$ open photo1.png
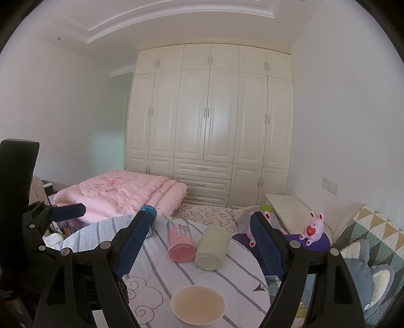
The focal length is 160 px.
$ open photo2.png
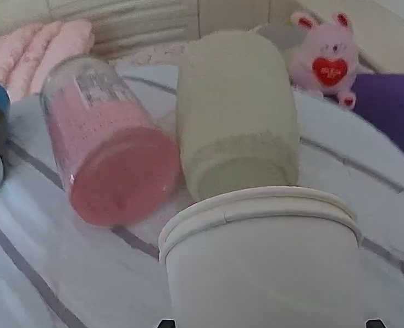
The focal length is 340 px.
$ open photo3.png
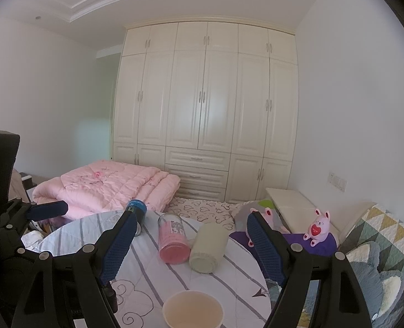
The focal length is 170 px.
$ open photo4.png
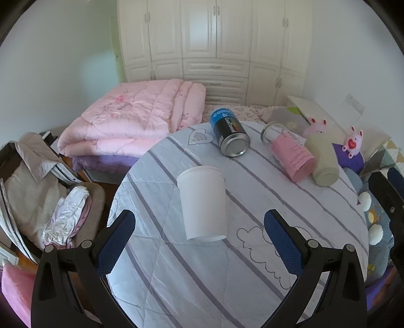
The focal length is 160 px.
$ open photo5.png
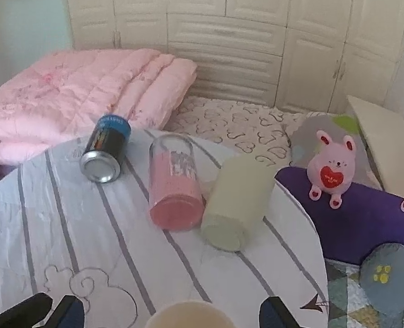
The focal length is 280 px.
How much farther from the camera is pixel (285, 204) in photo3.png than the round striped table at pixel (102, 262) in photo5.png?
0.98 meters
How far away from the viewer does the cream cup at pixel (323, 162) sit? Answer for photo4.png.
0.23 meters
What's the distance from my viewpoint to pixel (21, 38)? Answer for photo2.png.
1.13 meters
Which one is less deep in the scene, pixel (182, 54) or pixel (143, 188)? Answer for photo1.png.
pixel (143, 188)
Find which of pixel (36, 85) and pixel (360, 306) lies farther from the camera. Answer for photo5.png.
pixel (36, 85)
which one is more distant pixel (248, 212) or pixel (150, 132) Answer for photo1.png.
pixel (150, 132)
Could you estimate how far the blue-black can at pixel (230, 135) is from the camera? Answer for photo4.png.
0.28 meters
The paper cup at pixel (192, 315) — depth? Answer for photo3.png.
0.14 meters
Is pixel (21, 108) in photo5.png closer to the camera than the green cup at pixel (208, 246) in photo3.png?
no
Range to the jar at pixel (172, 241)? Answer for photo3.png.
0.32 meters
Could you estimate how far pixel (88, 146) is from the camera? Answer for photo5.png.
0.40 meters
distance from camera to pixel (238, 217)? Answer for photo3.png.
1.24 meters
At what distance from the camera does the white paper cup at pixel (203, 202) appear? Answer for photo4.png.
0.19 meters
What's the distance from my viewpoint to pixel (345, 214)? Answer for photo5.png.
0.62 meters
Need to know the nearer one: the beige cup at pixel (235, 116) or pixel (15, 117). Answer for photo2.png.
the beige cup at pixel (235, 116)
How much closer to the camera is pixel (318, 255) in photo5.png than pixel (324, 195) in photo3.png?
0.78 meters
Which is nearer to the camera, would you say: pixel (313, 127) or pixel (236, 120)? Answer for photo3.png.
pixel (313, 127)
